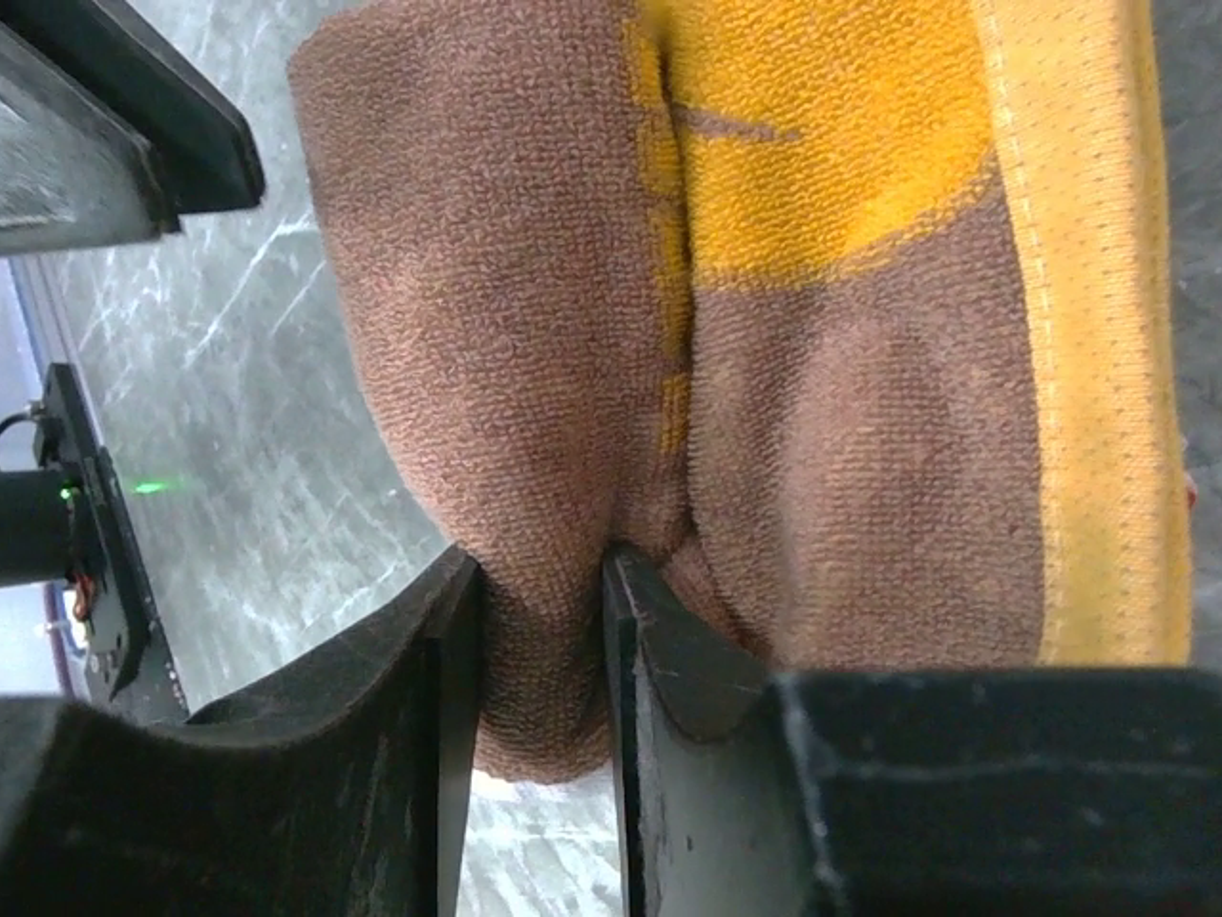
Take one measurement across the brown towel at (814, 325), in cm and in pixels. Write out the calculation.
True span ≈ 10.8 cm
Edge pixels: (372, 408), (1164, 260)
Apparent span = sqrt((1164 - 372)^2 + (408 - 260)^2) = 806 px
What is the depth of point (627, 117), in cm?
12.6
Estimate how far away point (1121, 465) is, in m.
0.093
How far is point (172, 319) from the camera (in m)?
0.373
